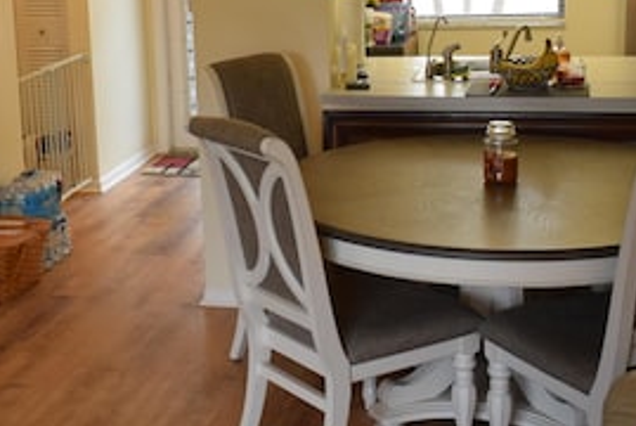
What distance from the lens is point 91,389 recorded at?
4004 mm

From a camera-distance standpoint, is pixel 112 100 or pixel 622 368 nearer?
pixel 622 368

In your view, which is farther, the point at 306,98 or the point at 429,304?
the point at 306,98

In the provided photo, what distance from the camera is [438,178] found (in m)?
3.70

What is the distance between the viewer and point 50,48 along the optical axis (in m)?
6.49

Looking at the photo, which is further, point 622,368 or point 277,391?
point 277,391

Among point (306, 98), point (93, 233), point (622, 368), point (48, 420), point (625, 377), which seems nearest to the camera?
point (625, 377)

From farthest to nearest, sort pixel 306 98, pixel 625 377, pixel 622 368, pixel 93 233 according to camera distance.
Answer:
pixel 93 233
pixel 306 98
pixel 622 368
pixel 625 377

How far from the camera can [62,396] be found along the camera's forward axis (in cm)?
395

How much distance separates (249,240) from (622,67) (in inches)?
84.4

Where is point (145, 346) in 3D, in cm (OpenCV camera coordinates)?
(-61, 47, 436)

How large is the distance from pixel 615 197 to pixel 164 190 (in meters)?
3.49

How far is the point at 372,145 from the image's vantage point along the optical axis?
163 inches

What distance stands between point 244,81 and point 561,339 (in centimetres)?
151

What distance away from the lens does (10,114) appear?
17.5 feet

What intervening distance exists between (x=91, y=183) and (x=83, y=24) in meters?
0.86

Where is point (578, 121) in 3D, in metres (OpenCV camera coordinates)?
(0.88, -0.32, 4.37)

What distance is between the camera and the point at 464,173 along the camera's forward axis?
12.3 feet

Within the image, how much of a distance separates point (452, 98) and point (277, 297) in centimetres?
138

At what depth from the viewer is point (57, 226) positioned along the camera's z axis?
530 cm

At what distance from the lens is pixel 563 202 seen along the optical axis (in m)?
3.41

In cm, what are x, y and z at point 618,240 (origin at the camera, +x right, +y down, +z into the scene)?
(71, 6, 307)

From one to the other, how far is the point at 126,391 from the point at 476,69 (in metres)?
1.86
